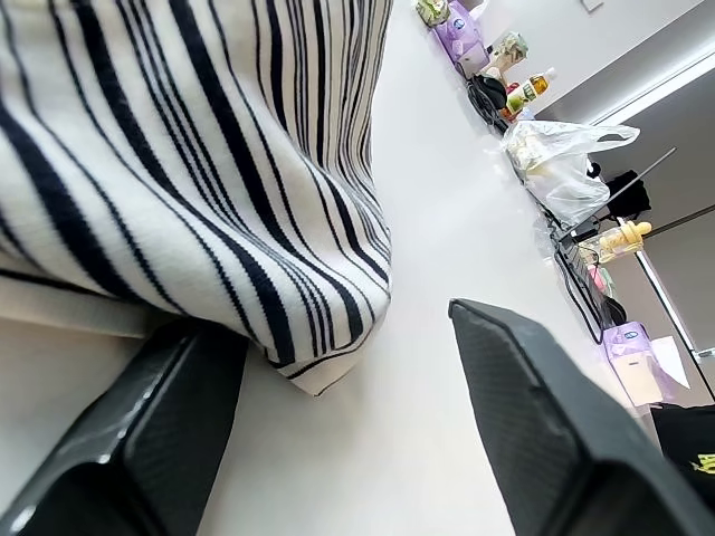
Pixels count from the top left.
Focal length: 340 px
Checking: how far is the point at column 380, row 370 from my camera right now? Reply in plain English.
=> In camera coordinates, the point at column 380, row 370 has a depth of 0.132 m.
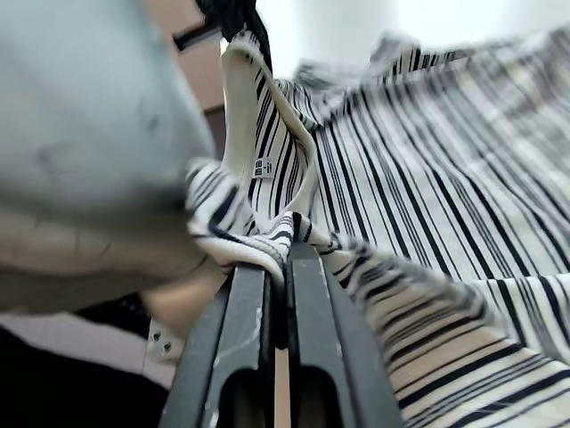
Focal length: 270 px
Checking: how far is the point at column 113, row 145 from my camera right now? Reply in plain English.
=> In camera coordinates, the point at column 113, row 145 has a depth of 0.111 m.
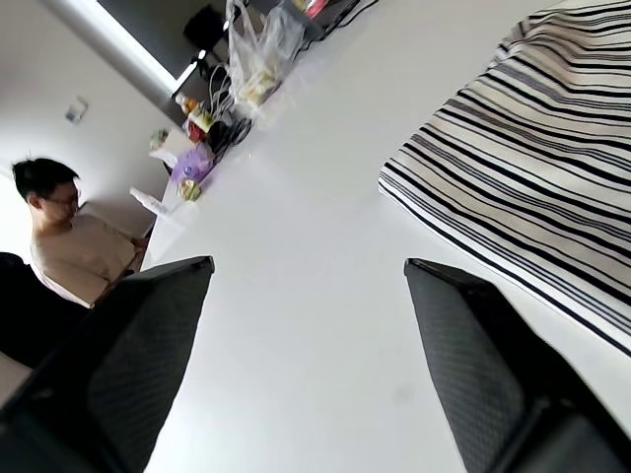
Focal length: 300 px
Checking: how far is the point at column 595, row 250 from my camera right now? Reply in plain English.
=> In camera coordinates, the point at column 595, row 250 has a depth of 0.140 m.
